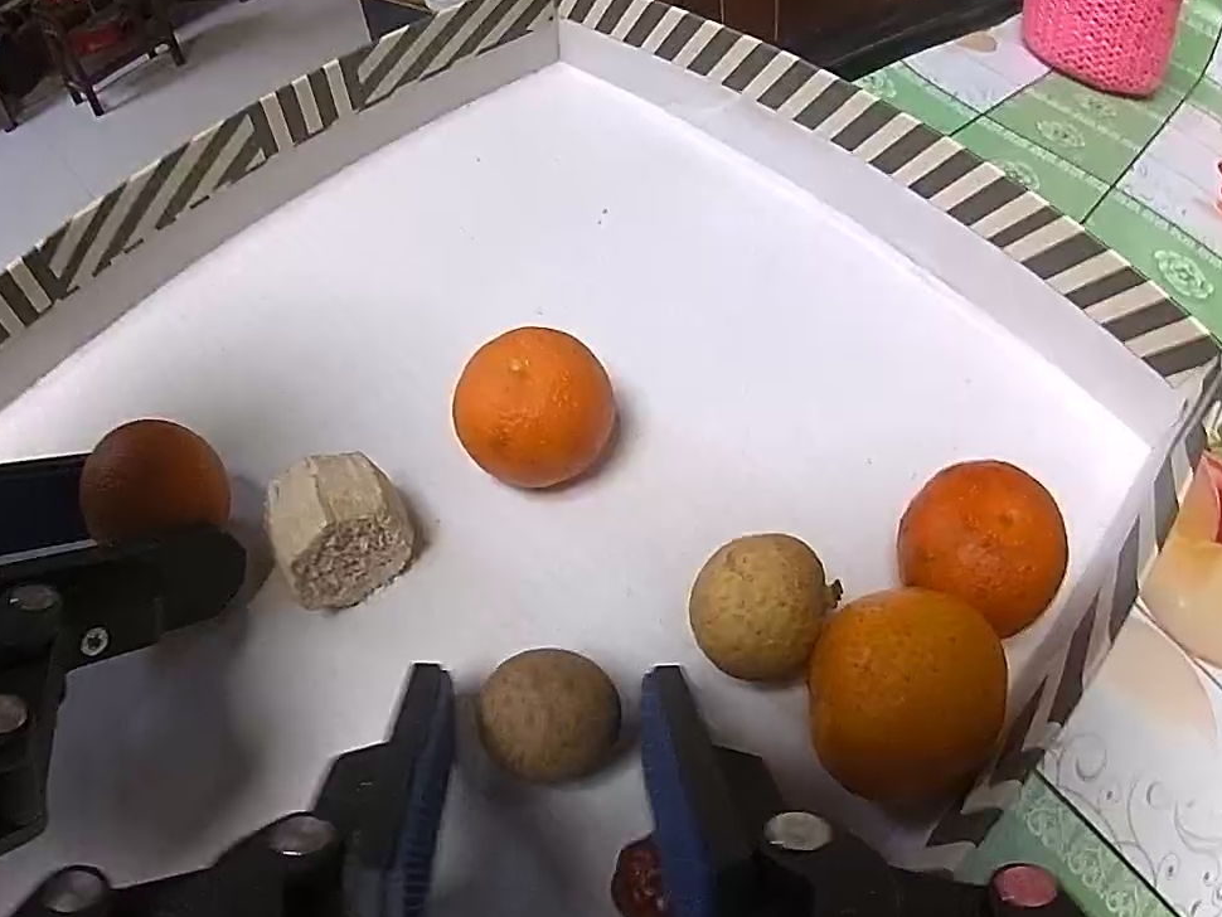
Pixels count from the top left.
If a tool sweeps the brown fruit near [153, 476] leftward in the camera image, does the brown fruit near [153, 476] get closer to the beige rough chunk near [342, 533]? no
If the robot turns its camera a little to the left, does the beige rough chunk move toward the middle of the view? yes
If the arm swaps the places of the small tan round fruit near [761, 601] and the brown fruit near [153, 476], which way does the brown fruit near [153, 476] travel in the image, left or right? right
